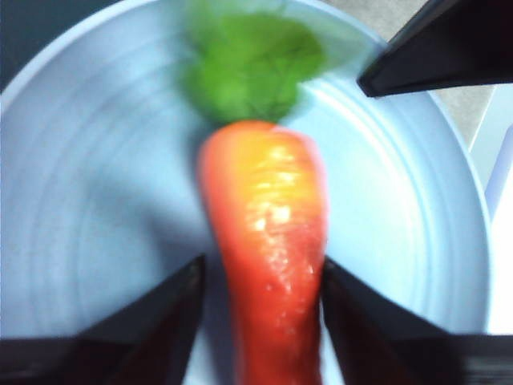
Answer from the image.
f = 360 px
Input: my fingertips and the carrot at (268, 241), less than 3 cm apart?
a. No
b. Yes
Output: b.
